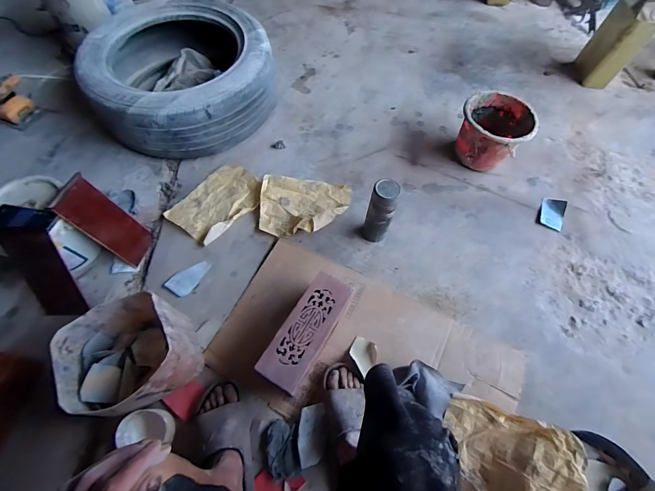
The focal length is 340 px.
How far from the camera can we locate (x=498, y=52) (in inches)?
54.73

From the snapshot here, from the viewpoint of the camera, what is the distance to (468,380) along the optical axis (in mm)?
804

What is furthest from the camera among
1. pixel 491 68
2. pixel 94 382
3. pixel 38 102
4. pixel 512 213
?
pixel 491 68

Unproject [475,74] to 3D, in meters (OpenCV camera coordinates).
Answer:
(0.593, -0.688, 1.365)

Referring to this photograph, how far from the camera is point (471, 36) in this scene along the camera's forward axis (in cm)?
142.9

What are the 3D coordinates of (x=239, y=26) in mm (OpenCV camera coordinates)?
(-288, -714, 1106)

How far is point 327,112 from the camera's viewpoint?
1.213 meters

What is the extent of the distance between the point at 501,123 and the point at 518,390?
81.5 cm

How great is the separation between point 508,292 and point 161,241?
0.978 metres

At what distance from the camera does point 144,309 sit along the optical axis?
78.2 centimetres

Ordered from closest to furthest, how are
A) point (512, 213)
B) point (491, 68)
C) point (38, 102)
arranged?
1. point (512, 213)
2. point (38, 102)
3. point (491, 68)

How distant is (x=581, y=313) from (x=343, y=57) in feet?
3.988

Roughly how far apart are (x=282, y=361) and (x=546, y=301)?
72.6 centimetres

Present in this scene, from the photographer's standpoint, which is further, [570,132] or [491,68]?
[491,68]

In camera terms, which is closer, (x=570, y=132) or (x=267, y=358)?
(x=267, y=358)

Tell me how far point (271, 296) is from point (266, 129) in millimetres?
597

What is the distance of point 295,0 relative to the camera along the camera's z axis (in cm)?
154.0

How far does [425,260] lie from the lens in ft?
3.150

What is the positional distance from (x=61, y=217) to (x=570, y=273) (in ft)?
4.332

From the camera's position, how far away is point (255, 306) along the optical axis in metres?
0.862

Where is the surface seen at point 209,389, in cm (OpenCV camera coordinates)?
(-26.6, 32.3, 76.3)

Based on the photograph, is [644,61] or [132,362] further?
[644,61]

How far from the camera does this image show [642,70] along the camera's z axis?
1379mm
